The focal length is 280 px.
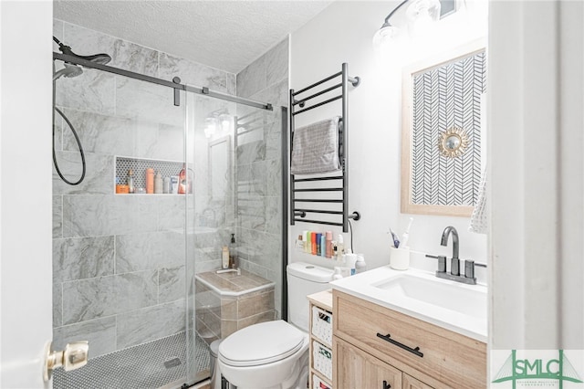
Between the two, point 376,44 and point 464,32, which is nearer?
point 464,32

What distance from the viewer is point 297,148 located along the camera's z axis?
1841 millimetres

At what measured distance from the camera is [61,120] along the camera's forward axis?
1.86 m

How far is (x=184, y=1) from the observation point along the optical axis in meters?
1.74

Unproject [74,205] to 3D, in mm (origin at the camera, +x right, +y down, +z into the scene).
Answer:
(-1459, 76, 1860)

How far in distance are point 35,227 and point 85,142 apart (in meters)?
1.86

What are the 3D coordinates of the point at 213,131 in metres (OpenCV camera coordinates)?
(-0.53, -0.43, 1.88)

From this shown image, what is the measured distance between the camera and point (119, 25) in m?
1.97

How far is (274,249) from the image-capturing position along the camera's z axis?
6.89 ft

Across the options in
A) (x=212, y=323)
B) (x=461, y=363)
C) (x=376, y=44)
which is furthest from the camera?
(x=212, y=323)

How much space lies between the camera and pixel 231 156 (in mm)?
1948

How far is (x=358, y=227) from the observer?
62.8 inches

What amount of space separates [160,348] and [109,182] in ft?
4.09

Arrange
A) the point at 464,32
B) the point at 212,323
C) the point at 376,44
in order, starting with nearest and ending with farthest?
1. the point at 464,32
2. the point at 376,44
3. the point at 212,323

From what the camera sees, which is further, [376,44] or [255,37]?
[255,37]

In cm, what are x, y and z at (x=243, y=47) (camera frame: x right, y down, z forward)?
(-40, -121, 229)

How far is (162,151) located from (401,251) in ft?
5.79

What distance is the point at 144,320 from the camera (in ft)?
6.63

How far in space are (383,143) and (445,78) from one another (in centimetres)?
39

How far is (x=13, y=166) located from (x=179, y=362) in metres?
1.98

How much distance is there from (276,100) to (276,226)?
1014 mm

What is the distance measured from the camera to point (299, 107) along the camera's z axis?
2029mm
